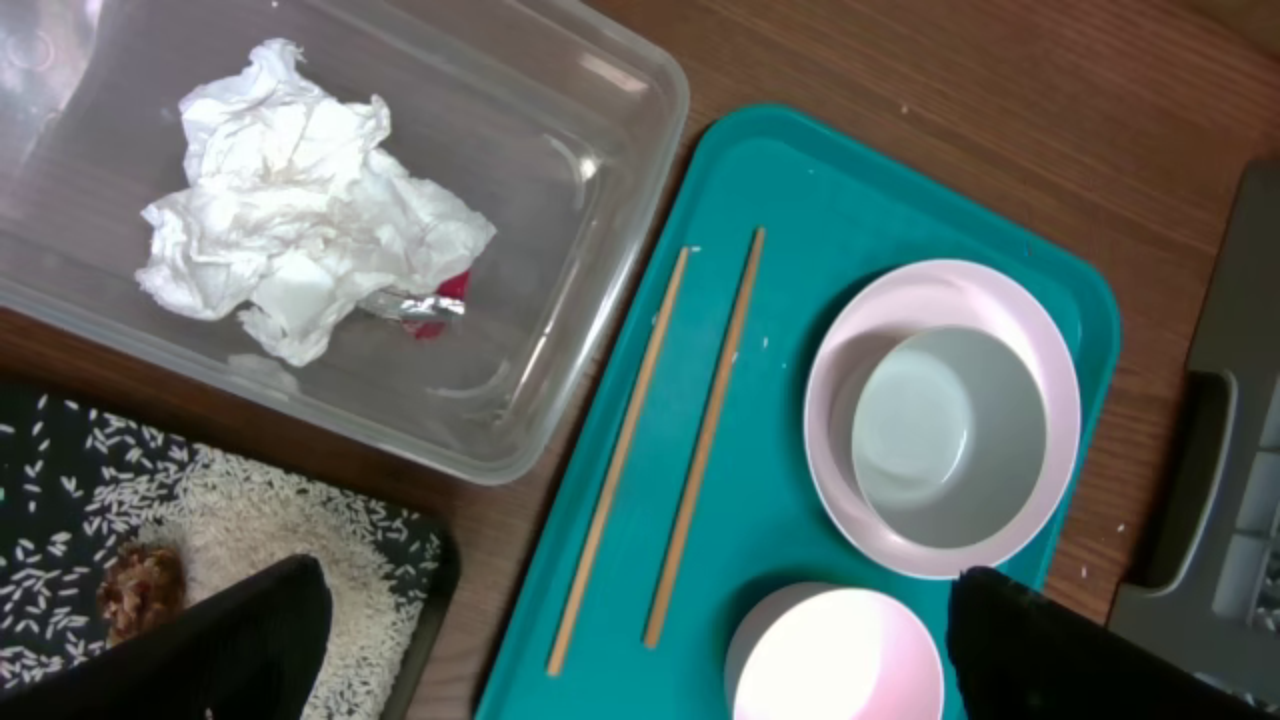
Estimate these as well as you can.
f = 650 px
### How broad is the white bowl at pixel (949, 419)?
The breadth of the white bowl at pixel (949, 419) is about 10.9 centimeters.

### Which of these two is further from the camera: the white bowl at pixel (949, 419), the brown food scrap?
Of the white bowl at pixel (949, 419) and the brown food scrap, the more distant from the viewpoint is the white bowl.

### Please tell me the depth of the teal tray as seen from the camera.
The teal tray lies at roughly 38.9 centimeters from the camera.

